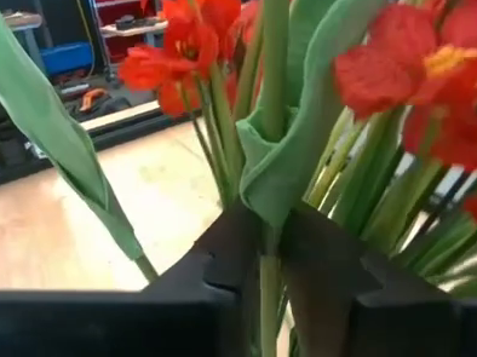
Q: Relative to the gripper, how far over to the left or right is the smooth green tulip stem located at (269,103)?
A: 0.1 inches to the left
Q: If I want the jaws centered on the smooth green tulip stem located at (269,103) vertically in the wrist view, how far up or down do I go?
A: 1.3 inches up
